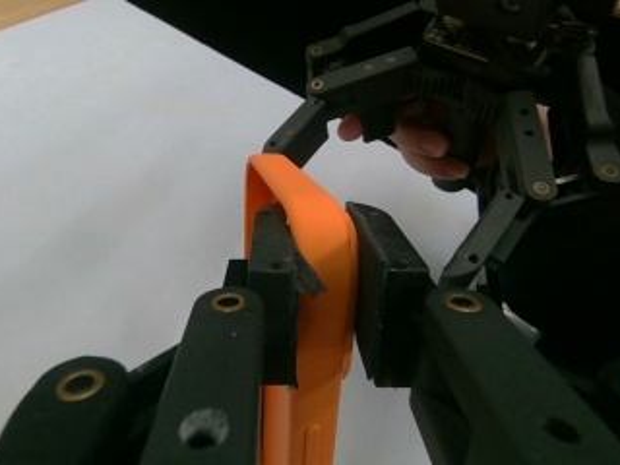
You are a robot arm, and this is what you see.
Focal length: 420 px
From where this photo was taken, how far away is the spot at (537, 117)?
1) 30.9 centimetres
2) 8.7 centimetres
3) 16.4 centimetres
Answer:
3) 16.4 centimetres
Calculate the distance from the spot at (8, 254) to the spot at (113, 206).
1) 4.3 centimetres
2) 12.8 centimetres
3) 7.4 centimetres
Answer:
3) 7.4 centimetres
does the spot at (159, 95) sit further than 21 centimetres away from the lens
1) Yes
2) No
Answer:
1) Yes
